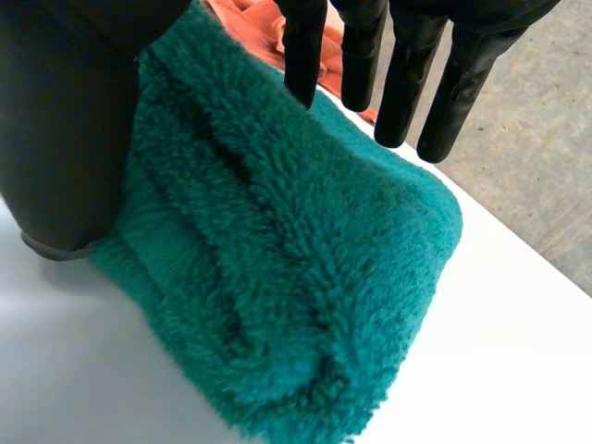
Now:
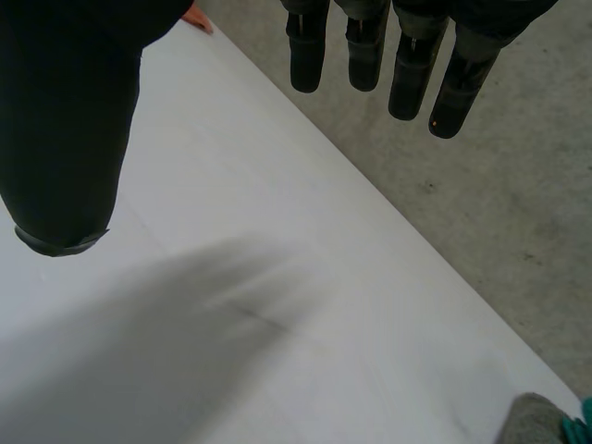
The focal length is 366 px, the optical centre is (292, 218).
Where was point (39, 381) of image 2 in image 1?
out of view
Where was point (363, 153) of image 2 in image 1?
out of view
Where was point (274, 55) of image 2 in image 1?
[454, 150]
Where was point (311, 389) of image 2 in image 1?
out of view
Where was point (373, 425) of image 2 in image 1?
out of view
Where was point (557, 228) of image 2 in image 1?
out of view
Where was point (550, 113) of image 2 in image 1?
out of view
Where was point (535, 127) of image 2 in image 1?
out of view
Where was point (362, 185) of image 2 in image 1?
out of view
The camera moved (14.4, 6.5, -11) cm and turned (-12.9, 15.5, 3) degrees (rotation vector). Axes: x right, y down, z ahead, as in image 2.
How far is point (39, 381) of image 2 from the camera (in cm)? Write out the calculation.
Same point in image 1: out of view, so can't triangulate
Estimated depth ≈ 15.4 cm
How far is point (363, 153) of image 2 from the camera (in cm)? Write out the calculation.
Same point in image 1: out of view, so can't triangulate
Estimated depth ≈ 72.9 cm
